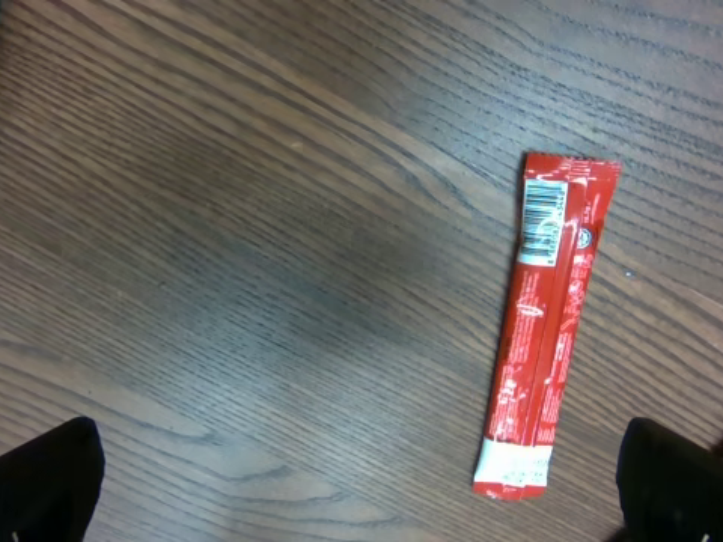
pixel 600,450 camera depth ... 23 cm
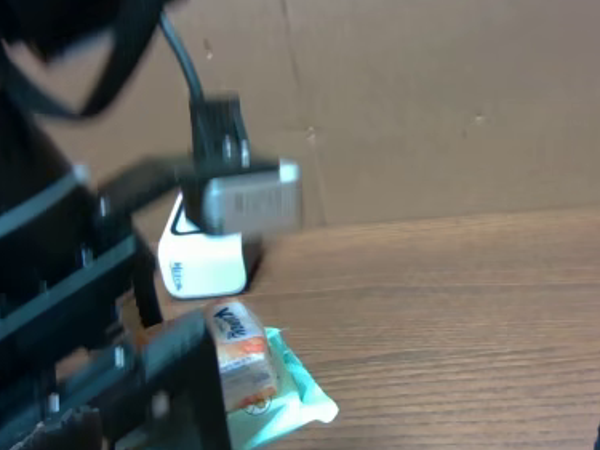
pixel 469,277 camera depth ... 47 cm
